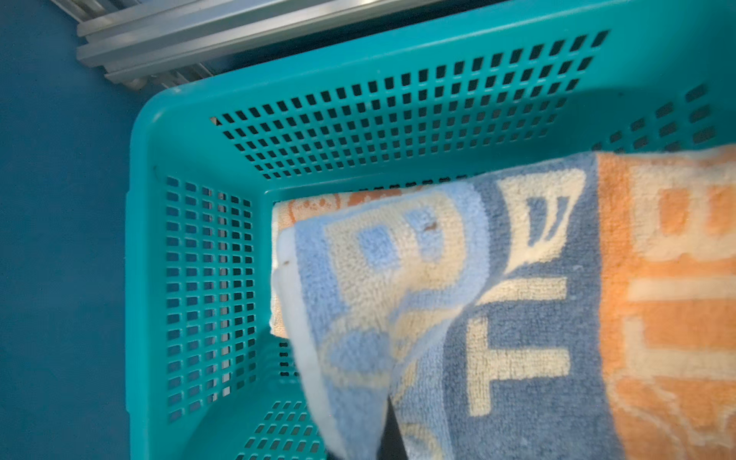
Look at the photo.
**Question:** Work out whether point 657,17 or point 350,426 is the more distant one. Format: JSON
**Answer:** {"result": "point 657,17"}

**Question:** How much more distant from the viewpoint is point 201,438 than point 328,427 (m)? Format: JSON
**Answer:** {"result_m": 0.124}

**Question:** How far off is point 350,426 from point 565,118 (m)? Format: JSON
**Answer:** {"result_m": 0.233}

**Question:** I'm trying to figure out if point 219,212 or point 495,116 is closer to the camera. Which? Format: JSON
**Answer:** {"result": "point 495,116"}

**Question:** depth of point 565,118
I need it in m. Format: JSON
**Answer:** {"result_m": 0.189}

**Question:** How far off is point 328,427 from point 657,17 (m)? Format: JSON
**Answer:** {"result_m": 0.220}

